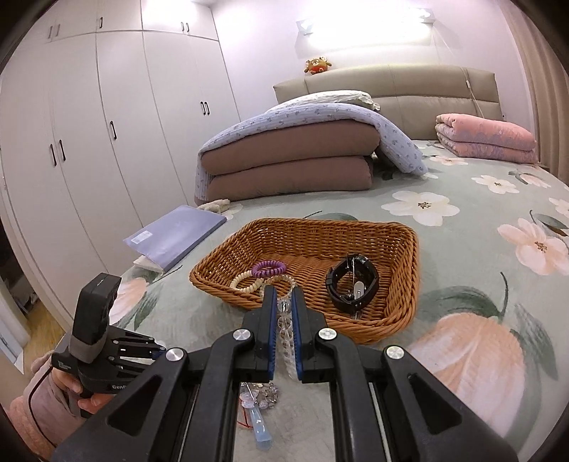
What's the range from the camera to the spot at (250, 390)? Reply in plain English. Approximately 0.180 m.
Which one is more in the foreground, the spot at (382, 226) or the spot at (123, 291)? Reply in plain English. Going with the spot at (382, 226).
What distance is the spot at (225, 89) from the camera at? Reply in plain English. Roughly 1.733 m.
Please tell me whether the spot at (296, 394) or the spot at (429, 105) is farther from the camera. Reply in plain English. That's the spot at (429, 105).
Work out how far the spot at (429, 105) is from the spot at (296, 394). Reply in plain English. That's roughly 1.757 m.
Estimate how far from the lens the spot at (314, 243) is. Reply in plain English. About 0.355 m from the camera.
